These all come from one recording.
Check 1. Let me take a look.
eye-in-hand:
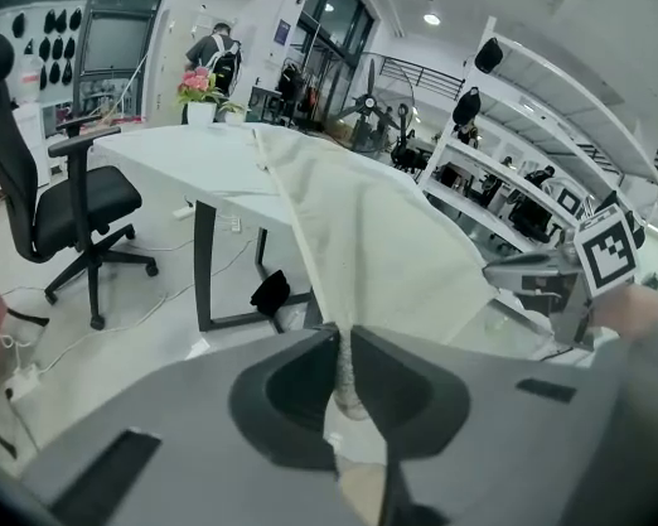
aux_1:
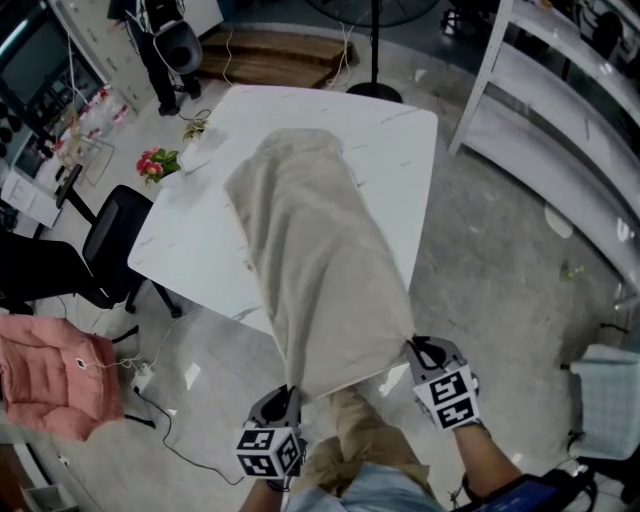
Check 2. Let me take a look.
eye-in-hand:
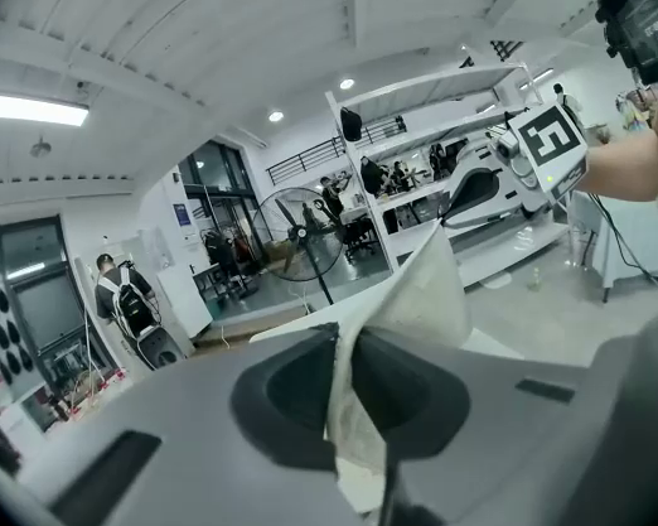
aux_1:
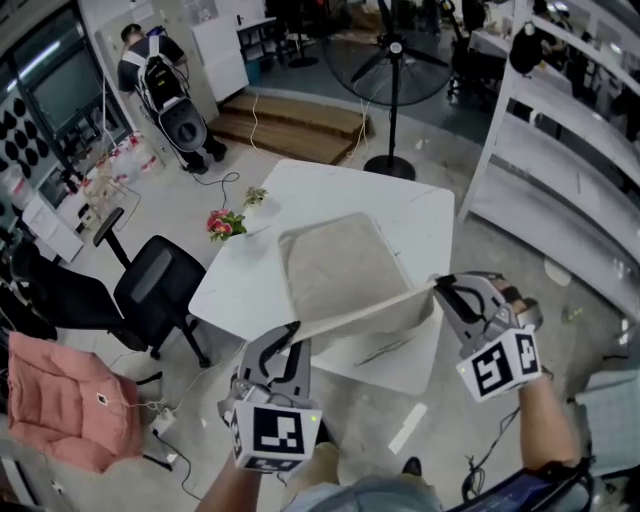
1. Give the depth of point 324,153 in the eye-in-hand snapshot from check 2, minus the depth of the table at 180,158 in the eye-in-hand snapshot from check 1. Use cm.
647.4 centimetres
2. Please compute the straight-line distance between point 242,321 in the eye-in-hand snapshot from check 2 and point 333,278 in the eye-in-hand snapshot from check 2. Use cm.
140.7 centimetres
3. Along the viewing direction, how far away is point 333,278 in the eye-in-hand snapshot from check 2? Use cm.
257.8 centimetres
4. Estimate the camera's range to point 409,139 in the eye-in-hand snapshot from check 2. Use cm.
112.7 centimetres
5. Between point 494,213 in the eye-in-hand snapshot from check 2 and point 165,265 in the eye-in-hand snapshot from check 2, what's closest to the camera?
point 494,213 in the eye-in-hand snapshot from check 2
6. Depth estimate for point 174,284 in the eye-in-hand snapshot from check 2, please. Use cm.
237.3 centimetres
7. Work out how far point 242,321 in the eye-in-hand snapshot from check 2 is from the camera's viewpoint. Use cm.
256.4 centimetres
